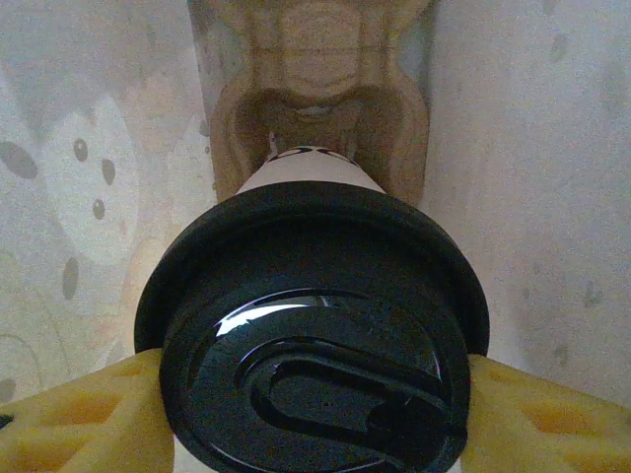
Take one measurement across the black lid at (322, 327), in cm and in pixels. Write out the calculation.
Actual size: about 8.4 cm
Opposite edges: (136, 327), (487, 327)
Size in pixels = 487 - 136 = 351 px
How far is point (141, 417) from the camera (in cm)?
7.2
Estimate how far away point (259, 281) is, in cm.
7.2
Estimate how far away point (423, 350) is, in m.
0.079
